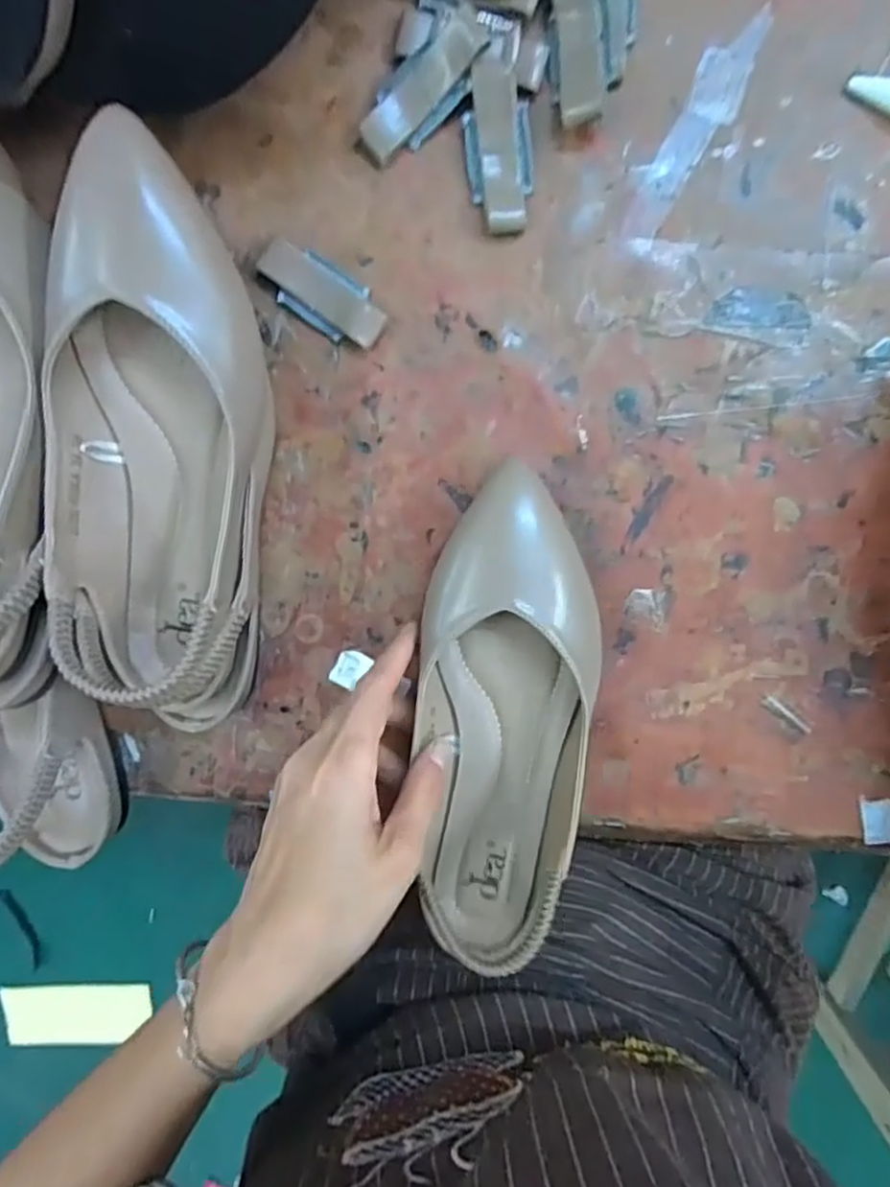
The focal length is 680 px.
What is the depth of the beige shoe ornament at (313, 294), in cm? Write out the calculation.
Opposite edges: (260, 256), (380, 335)
Physical size parallel to the image plane ≈ 6.9 cm
Apparent size = √((380 − 260)² + (335 − 256)²) = 144 px
Distance = focal length × physical size / apparent size = 680 × 6.9 / 144 = 32.6 cm
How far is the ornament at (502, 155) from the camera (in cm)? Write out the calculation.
Opposite edges: (488, 52), (503, 235)
Physical size parallel to the image plane ≈ 8.3 cm
Apparent size = √((503 − 488)² + (235 − 52)²) = 184 px
Distance = focal length × physical size / apparent size = 680 × 8.3 / 184 = 30.7 cm
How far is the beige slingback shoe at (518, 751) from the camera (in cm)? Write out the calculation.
Opposite edges: (522, 462), (489, 978)
Physical size parallel to the image plane ≈ 24.2 cm
Apparent size = √((522 − 489)² + (978 − 462)²) = 517 px
Distance = focal length × physical size / apparent size = 680 × 24.2 / 517 = 31.8 cm
